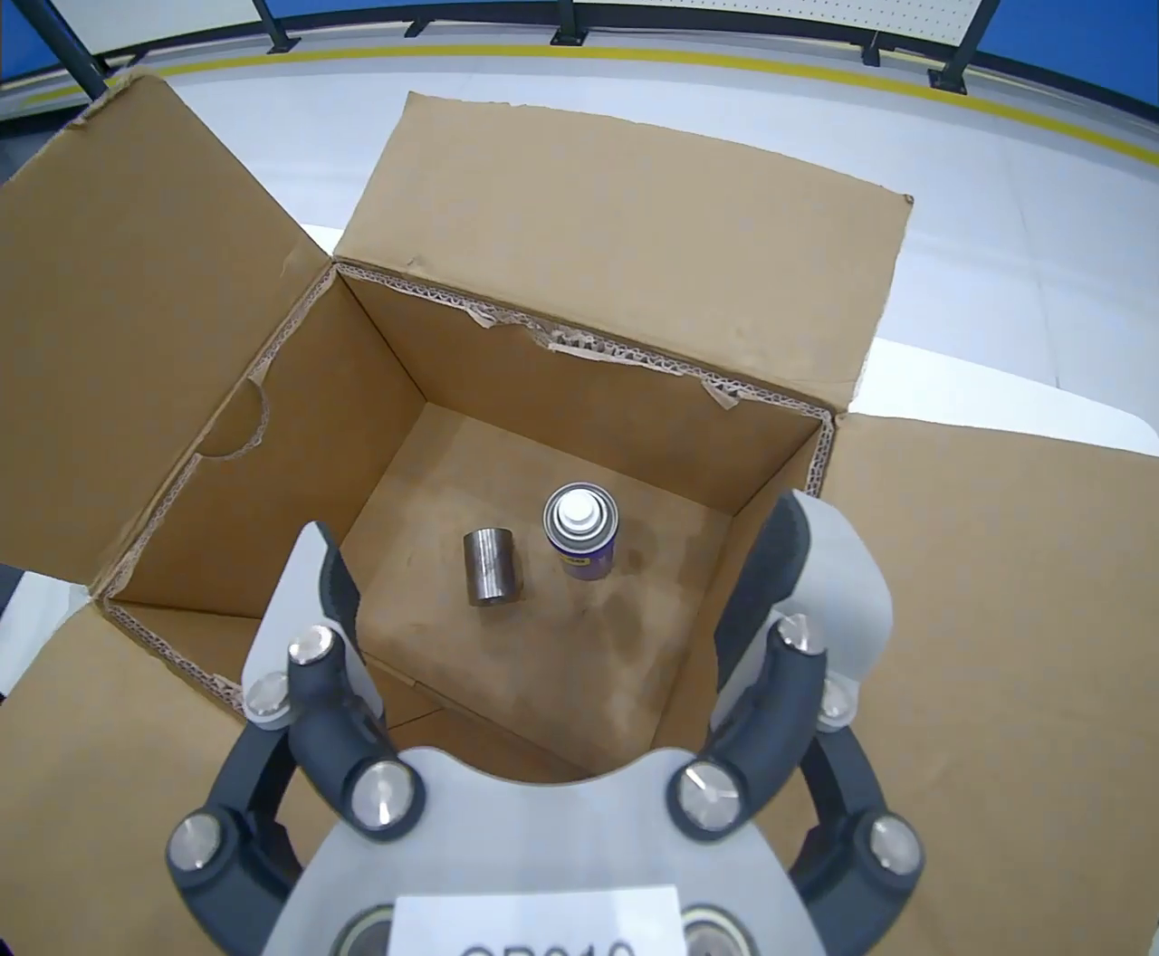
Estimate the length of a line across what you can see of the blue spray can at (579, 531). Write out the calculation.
Actual size ≈ 4.1 cm
Edges: (544, 531), (617, 531)
Apparent size = 617 − 544 = 73 px
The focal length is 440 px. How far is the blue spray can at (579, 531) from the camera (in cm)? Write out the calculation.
Depth = focal length × actual size / apparent size = 440 × 4.1 / 73 = 24.7 cm
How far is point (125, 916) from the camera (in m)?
0.145
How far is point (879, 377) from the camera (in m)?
0.386
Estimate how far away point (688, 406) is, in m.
0.241
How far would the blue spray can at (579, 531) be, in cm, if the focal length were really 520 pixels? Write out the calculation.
Depth = focal length × actual size / apparent size = 520 × 4.1 / 73 = 29.2 cm
